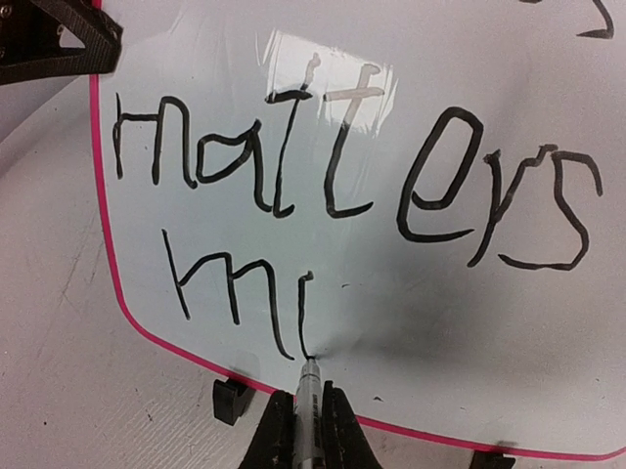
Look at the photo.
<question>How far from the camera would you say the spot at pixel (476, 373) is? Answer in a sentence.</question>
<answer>From the viewpoint of this photo, the spot at pixel (476, 373) is 128mm away.</answer>
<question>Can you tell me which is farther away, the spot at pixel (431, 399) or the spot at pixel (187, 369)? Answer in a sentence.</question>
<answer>Of the pair the spot at pixel (431, 399) and the spot at pixel (187, 369), the one farther out is the spot at pixel (187, 369).</answer>
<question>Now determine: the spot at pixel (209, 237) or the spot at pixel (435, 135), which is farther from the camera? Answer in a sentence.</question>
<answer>Depth comparison of the spot at pixel (209, 237) and the spot at pixel (435, 135): the farther is the spot at pixel (209, 237).</answer>
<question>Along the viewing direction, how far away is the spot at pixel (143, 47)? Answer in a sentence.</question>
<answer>The spot at pixel (143, 47) is at a depth of 113mm.</answer>
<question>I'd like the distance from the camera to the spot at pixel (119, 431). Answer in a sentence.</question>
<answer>Along the camera's viewing axis, the spot at pixel (119, 431) is 181mm out.</answer>
